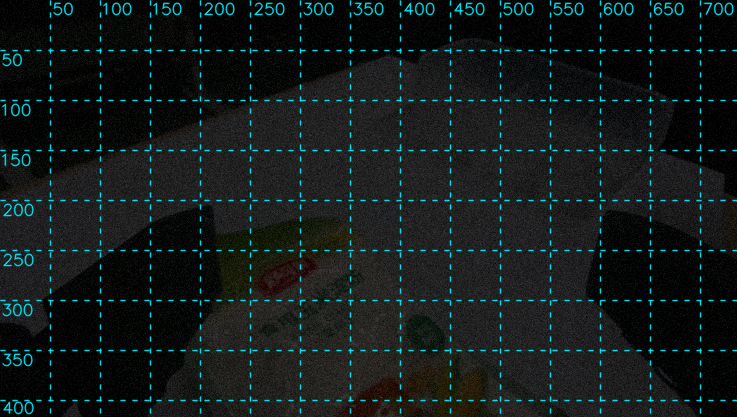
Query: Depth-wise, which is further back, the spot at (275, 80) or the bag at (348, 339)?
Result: the spot at (275, 80)
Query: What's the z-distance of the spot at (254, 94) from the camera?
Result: 1.908m
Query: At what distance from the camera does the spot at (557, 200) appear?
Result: 0.368m
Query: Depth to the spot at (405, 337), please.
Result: 0.218m
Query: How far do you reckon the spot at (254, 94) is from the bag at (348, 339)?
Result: 1.903m
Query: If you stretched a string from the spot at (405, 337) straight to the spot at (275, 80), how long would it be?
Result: 2.054m
